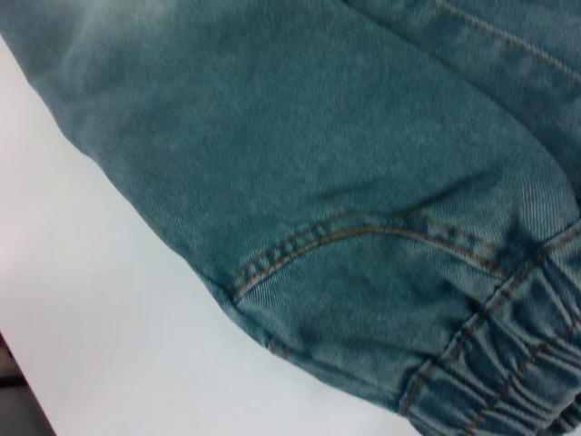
<question>Please report how much more distance separates the camera from pixel (123, 345) than from the gathered waist at (508, 362). No need to be exact. Don't use digits.</question>
<answer>Seven centimetres</answer>
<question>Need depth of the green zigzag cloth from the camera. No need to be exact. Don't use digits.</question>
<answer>Not in frame</answer>
